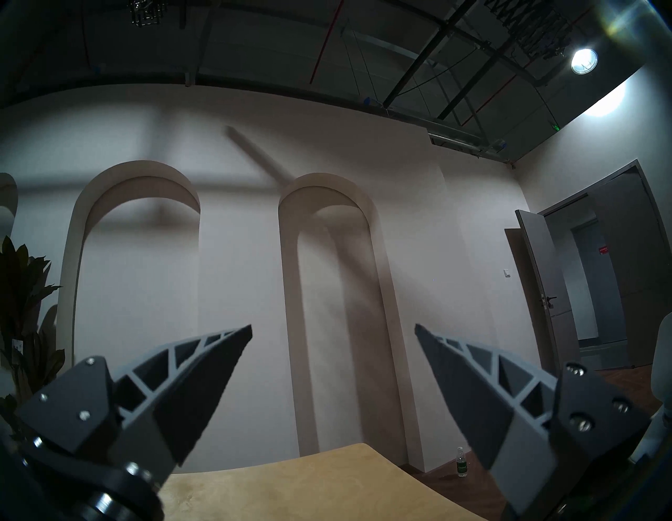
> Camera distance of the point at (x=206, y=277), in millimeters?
Its depth is about 1434 millimeters.
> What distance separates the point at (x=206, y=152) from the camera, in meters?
It's 1.683 meters away.
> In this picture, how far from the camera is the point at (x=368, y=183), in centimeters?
Around 210.3 centimeters.
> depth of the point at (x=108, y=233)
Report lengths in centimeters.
Close to 146.5 centimeters.
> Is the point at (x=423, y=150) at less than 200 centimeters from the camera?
No
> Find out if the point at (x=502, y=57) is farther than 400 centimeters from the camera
No
